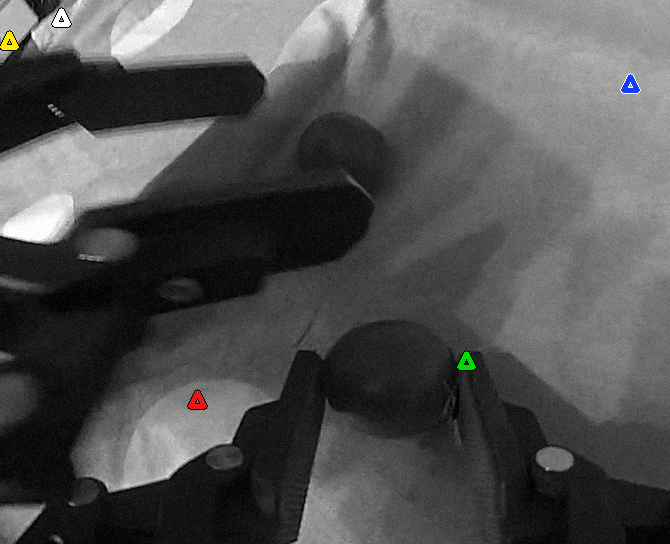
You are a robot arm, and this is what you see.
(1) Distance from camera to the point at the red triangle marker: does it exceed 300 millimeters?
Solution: No.
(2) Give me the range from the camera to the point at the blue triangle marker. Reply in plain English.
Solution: The point at the blue triangle marker sits 119 millimeters from the camera.
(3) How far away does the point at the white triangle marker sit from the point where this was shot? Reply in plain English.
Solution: Measured from the camera, the point at the white triangle marker is 755 millimeters away.
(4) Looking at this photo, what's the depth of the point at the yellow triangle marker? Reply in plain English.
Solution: From the viewpoint of this photo, the point at the yellow triangle marker is 1502 millimeters away.
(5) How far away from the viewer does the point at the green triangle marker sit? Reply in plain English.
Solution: The camera is separated from the point at the green triangle marker by 111 millimeters.
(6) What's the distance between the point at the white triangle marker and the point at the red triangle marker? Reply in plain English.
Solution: The point at the red triangle marker lies at a distance from the point at the white triangle marker of about 947 millimeters.
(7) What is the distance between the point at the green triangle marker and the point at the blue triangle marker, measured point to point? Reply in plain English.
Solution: As the crow flies, the point at the green triangle marker to the point at the blue triangle marker is 97 millimeters.
